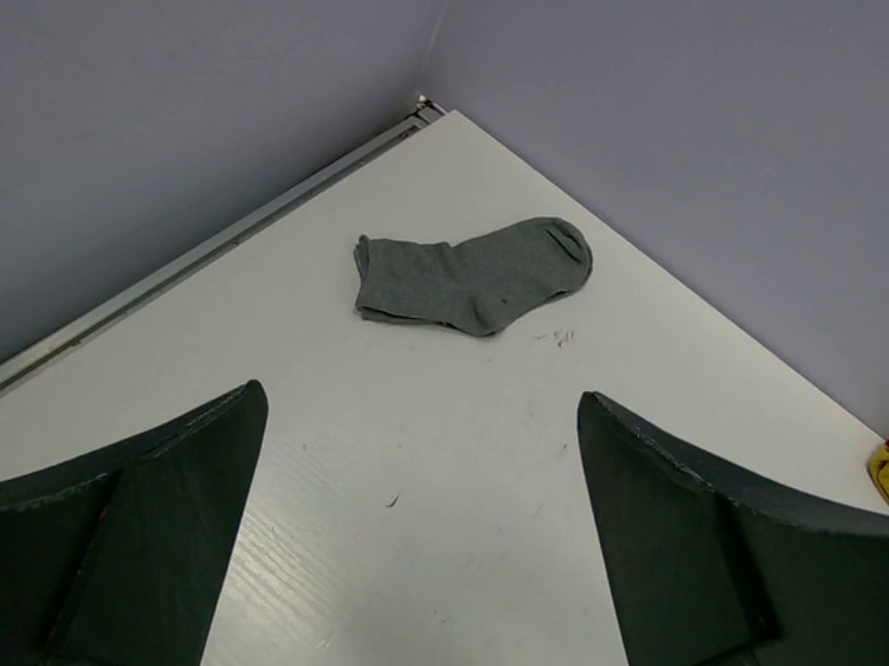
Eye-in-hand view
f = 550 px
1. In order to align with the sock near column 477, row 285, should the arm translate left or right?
right
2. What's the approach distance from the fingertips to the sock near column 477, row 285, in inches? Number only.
9.9
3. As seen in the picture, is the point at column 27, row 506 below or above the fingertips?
below
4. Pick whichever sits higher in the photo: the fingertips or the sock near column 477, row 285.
the sock near column 477, row 285
